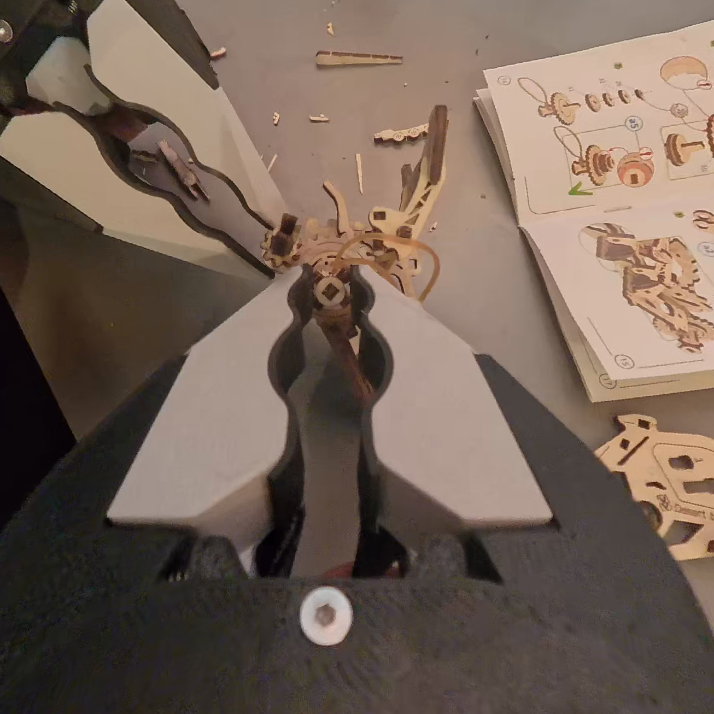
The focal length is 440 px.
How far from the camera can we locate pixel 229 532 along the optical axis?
0.068m

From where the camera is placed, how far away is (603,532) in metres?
0.067

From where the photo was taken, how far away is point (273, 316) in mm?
104

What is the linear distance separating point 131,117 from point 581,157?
8.16 inches

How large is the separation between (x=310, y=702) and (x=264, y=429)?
3.9 cm

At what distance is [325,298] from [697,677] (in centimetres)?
11.2

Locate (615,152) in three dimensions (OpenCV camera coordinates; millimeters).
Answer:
(121, -97, 206)

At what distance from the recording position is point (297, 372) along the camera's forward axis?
0.384 feet

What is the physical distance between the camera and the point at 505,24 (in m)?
0.255

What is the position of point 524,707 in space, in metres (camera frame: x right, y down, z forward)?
(0.016, 0.034, 0.048)

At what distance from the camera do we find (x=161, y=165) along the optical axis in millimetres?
238

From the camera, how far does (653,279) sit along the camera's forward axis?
186mm

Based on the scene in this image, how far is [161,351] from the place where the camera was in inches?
7.94

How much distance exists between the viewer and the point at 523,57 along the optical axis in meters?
0.246

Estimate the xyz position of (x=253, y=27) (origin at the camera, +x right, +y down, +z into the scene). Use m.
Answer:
(-0.070, -0.223, 0.272)

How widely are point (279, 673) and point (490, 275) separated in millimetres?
184

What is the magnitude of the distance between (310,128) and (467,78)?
0.314 ft
